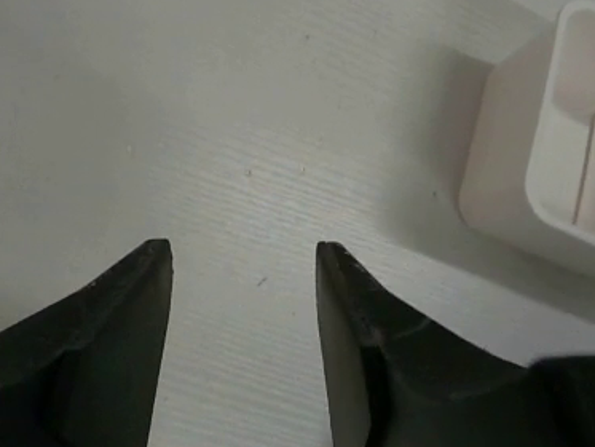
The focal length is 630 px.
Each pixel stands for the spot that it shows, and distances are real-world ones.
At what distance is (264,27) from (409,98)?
0.243 feet

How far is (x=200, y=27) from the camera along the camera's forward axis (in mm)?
256

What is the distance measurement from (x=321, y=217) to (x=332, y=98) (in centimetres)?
5.3

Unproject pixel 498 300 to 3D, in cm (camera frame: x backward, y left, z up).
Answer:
(-29.2, -9.2, -3.5)

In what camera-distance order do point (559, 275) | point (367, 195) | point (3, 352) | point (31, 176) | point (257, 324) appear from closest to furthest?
point (3, 352) → point (31, 176) → point (257, 324) → point (367, 195) → point (559, 275)

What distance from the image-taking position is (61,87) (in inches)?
9.24

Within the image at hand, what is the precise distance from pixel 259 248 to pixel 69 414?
0.182m

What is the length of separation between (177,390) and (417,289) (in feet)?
0.364

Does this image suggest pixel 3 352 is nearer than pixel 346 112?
Yes

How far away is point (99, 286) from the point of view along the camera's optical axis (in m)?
0.109

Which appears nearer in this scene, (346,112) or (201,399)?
(201,399)

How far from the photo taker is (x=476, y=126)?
0.296 metres

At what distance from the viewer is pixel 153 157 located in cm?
24.4

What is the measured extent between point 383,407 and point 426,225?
22.2 centimetres

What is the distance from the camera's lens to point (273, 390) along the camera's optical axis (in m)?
0.252

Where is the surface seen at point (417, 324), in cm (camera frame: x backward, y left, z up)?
(-9.4, -1.8, -1.5)

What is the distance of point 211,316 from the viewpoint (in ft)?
0.808

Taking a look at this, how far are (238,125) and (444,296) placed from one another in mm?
118

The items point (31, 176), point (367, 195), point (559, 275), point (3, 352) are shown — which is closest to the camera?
point (3, 352)

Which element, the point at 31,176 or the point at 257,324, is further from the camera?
the point at 257,324

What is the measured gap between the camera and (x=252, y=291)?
9.96 inches

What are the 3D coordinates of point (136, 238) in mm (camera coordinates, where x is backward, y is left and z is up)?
(-239, 62, -6)

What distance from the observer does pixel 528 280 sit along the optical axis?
0.299 m
